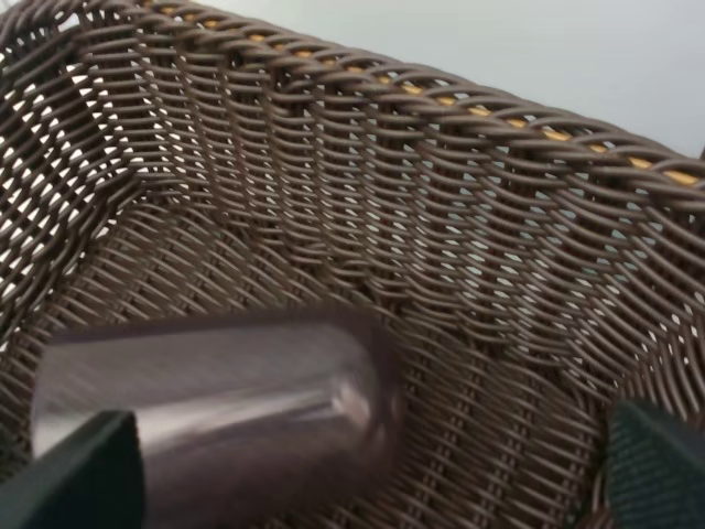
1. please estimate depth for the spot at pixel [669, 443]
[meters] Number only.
0.099
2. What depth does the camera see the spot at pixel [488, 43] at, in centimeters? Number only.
34.5
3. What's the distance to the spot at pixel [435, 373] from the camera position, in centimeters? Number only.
26.6
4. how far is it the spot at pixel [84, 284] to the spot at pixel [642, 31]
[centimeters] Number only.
29.7
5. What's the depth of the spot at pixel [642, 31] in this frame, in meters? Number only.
0.337
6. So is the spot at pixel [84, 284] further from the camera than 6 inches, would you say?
Yes
